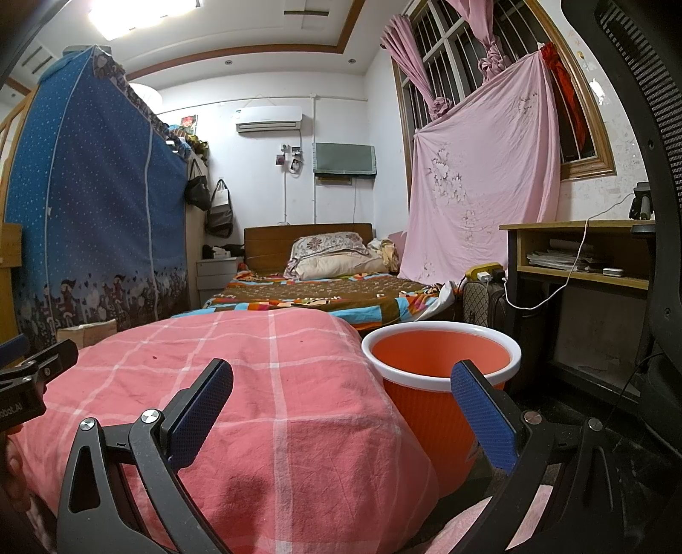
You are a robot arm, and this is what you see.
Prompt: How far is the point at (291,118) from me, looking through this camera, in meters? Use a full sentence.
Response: The point at (291,118) lies at roughly 2.563 meters from the camera.

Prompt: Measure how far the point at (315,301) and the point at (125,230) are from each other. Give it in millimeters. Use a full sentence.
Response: The direct distance between the point at (315,301) and the point at (125,230) works out to 1052 millimeters.

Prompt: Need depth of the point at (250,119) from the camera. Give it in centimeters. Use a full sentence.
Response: The z-distance from the camera to the point at (250,119) is 247.1 centimeters.

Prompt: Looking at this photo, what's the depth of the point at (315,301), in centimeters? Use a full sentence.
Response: The estimated depth of the point at (315,301) from the camera is 126.0 centimeters.

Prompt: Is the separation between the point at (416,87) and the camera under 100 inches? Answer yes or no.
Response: yes

